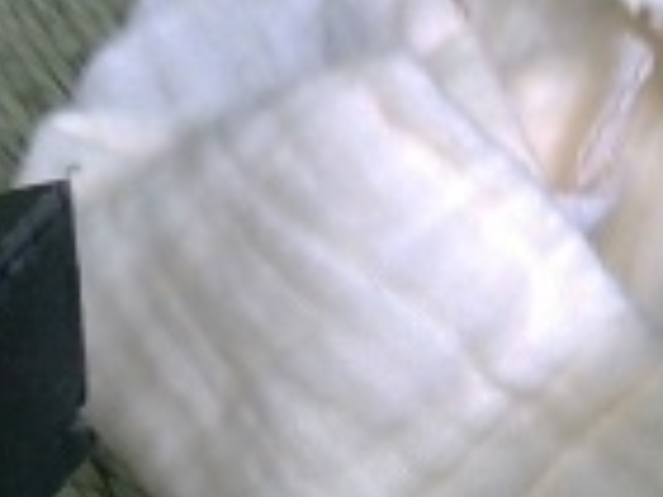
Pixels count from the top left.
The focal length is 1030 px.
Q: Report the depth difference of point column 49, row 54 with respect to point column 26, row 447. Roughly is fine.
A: Along the viewing axis, point column 49, row 54 lies beyond point column 26, row 447 by 78 mm.
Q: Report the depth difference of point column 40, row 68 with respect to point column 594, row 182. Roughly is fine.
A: Along the viewing axis, point column 40, row 68 lies beyond point column 594, row 182 by 31 mm.
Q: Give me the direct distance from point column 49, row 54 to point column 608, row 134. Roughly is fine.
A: Going straight from point column 49, row 54 to point column 608, row 134 covers 89 mm.
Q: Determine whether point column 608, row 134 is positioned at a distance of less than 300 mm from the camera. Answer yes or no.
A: Yes
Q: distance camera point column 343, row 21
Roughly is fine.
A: Seen from the camera, point column 343, row 21 lies at a depth of 147 mm.
